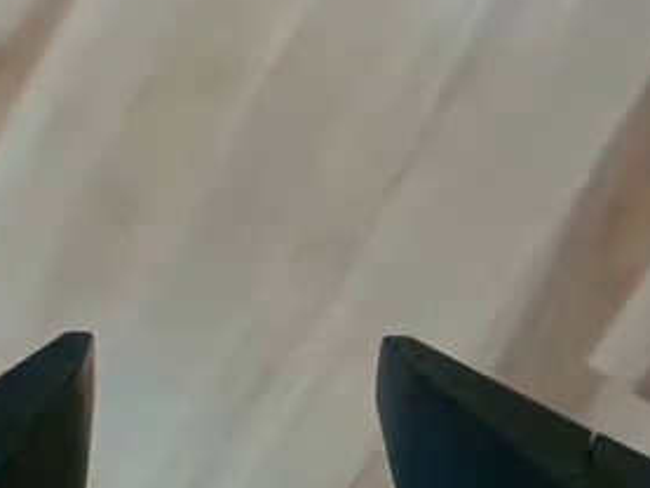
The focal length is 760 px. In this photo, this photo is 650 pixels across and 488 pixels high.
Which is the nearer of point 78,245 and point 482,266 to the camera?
point 78,245

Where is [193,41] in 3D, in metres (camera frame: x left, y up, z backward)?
(0.056, 0.086, -0.317)

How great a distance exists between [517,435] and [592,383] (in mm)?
294

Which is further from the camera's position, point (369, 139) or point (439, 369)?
point (369, 139)

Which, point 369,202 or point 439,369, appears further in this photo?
point 369,202

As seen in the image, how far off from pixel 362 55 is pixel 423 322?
11.8 cm

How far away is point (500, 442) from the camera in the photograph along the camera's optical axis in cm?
7.9

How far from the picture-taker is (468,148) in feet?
1.108

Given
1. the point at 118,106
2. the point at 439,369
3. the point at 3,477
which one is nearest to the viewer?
the point at 3,477

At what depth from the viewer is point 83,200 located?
318 millimetres

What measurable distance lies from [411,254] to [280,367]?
7.5 cm

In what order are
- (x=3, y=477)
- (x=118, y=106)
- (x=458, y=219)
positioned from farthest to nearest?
1. (x=458, y=219)
2. (x=118, y=106)
3. (x=3, y=477)

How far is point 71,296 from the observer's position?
12.65 inches

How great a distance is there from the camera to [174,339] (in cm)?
32.9

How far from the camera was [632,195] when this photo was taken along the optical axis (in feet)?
1.145

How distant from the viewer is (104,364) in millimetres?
326

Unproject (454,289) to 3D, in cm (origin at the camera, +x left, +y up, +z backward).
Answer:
(-5.3, -2.0, -34.3)

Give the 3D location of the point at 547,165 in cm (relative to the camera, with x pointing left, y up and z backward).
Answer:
(-9.2, 3.3, -34.3)

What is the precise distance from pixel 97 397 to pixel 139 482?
4.3 centimetres

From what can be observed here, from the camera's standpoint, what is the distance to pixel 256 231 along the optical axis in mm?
329

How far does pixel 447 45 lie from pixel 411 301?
0.358ft

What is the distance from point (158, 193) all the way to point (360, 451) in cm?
14.5

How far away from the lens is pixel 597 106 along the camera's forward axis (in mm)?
343
